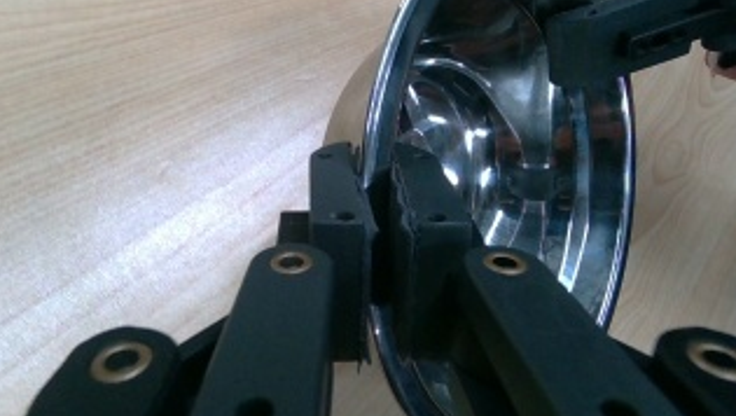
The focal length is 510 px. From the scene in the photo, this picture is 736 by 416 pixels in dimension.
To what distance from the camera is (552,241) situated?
7.33 inches

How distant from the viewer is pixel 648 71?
0.327 meters

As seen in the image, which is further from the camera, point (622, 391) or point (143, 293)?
point (143, 293)

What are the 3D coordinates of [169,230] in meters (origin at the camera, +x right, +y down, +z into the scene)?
(-0.065, 0.007, 0.162)

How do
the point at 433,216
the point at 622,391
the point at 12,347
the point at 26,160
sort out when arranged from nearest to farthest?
the point at 622,391 < the point at 433,216 < the point at 12,347 < the point at 26,160

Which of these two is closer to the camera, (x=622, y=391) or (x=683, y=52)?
(x=622, y=391)

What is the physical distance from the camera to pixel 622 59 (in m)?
0.156

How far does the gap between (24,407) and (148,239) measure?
0.182ft

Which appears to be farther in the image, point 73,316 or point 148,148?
point 148,148

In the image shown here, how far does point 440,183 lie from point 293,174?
4.11 inches

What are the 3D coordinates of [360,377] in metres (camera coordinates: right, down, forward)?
(-0.003, 0.056, 0.170)

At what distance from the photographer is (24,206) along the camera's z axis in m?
0.146

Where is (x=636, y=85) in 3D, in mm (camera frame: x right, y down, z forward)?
(162, -74, 313)

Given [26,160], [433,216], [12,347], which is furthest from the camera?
[26,160]

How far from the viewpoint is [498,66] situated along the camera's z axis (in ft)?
0.546

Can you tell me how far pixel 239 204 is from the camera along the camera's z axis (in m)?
0.176

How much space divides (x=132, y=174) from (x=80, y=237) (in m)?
0.027

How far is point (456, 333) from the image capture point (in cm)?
8.3

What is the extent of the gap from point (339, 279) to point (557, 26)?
0.350 feet

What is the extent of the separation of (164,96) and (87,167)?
0.039 metres

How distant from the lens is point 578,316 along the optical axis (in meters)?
0.066

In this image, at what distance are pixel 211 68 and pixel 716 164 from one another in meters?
0.293

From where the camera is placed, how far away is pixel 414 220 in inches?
3.23
